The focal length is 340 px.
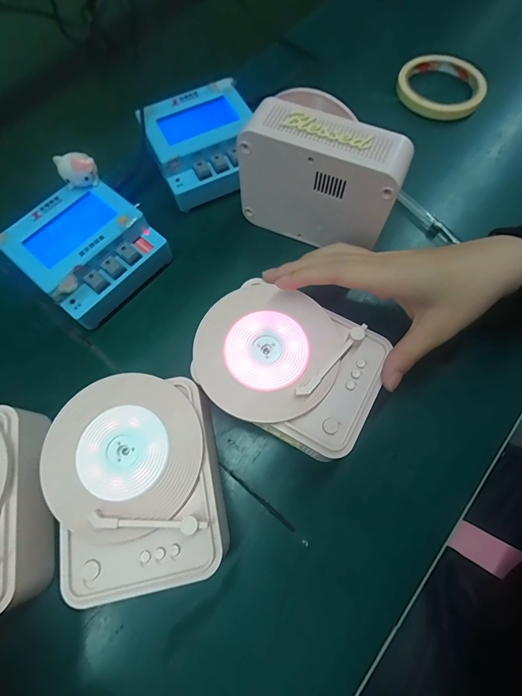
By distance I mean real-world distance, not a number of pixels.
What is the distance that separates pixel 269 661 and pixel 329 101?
390 millimetres

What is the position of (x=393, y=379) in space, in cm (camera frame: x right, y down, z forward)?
(9.0, 2.1, 23.2)

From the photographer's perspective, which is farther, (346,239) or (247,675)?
(346,239)

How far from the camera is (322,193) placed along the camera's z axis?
26.9cm

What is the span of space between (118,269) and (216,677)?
30.3 cm

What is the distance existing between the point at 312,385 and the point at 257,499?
9.9 cm

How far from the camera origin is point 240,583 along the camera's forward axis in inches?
9.39

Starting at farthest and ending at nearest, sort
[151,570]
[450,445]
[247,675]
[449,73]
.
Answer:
[449,73], [450,445], [247,675], [151,570]

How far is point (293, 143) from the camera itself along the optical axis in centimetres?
24.3

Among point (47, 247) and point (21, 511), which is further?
point (47, 247)

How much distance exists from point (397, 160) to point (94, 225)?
0.240m

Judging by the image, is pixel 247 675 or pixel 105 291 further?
pixel 105 291

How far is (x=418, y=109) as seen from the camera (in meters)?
0.382

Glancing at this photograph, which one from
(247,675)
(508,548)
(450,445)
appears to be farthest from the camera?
(508,548)

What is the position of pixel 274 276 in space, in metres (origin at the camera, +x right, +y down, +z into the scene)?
(0.010, -0.055, 0.262)

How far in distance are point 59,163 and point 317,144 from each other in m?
0.206

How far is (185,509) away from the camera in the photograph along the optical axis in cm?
21.1

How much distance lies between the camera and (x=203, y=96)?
13.33 inches

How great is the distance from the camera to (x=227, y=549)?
0.242 meters

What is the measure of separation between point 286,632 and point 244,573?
0.045 m

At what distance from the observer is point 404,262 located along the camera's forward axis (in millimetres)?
223

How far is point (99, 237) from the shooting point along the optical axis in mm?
279

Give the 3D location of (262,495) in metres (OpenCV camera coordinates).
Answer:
(0.001, 0.110, 0.254)
